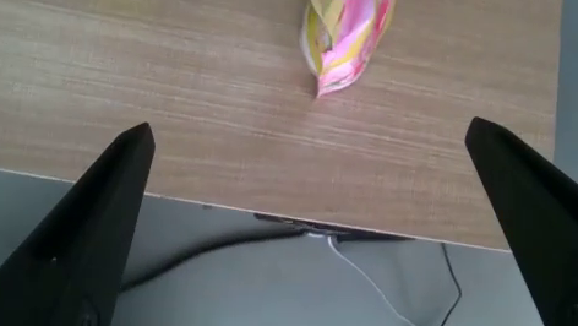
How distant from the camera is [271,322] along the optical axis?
108.1 centimetres

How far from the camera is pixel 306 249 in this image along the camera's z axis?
1.103 metres

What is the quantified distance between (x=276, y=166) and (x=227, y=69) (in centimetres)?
9.3

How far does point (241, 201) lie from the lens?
0.320 meters

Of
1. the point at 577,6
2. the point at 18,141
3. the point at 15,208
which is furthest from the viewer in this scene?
the point at 577,6

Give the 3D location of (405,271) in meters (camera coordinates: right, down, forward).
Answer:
(0.324, 0.301, 1.121)

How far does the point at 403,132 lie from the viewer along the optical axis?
1.146 ft

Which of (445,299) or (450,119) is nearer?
(450,119)

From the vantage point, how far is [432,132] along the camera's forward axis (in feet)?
1.159

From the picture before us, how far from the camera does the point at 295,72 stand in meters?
0.345

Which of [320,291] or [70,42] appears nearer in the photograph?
[70,42]

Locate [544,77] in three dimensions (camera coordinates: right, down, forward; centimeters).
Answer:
(23.8, -8.0, 37.5)

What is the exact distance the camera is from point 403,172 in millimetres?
344

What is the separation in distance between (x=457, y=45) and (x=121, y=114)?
30.0 centimetres

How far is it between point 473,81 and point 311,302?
869mm

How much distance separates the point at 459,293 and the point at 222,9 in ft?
3.557

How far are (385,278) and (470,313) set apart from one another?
0.880 ft

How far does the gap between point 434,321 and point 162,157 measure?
1.054 m

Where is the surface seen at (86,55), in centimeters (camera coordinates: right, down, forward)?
(-16.7, -8.8, 32.0)

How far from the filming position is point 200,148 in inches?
12.69

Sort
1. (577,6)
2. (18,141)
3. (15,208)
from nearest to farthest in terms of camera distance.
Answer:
(18,141) → (15,208) → (577,6)

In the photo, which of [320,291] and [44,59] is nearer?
[44,59]

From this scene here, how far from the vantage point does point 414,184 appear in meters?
0.344
